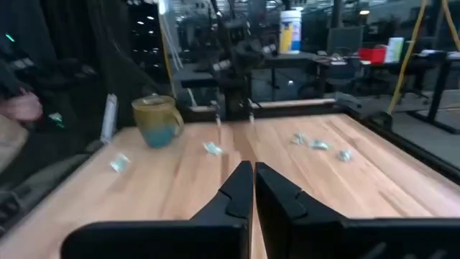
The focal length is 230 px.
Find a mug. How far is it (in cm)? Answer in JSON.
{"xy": [159, 119], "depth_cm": 55.0}
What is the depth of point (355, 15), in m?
3.490
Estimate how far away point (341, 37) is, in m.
2.912
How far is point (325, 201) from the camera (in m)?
0.375
